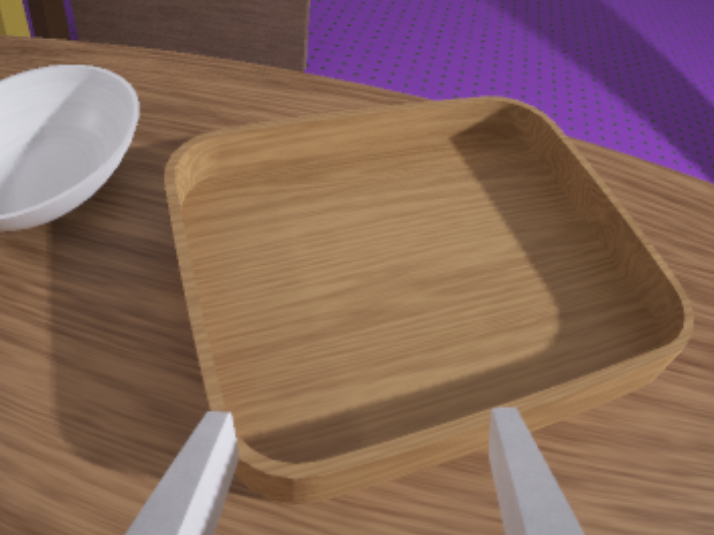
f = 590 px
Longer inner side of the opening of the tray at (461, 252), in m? ~0.223 m.
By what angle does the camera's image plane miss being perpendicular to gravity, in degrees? ~40 deg.
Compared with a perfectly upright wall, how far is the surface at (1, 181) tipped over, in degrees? ~88 deg.
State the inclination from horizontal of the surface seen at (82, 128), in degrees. ~37 deg.
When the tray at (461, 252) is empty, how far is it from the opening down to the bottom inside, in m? ~0.027 m.
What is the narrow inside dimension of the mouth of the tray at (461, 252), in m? ~0.187 m.
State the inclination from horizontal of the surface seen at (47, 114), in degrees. ~44 deg.
